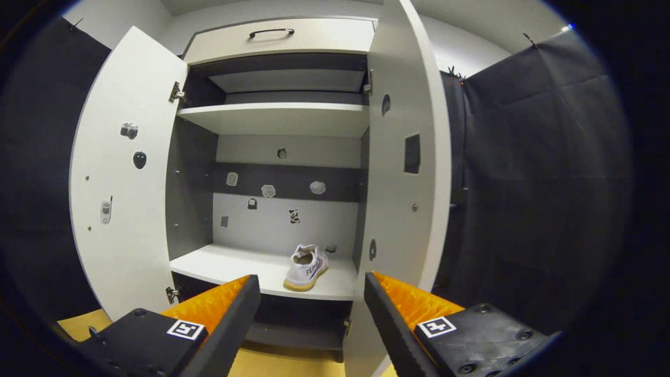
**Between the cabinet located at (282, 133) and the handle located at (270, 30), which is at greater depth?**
It's the cabinet.

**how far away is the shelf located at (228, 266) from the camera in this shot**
I'd estimate 0.493 m.

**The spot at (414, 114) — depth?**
Roughly 0.201 m from the viewpoint.

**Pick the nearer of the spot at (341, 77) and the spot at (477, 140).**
The spot at (341, 77) is closer to the camera.

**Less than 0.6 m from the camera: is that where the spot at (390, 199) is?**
Yes

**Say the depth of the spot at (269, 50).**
Roughly 0.399 m from the viewpoint.

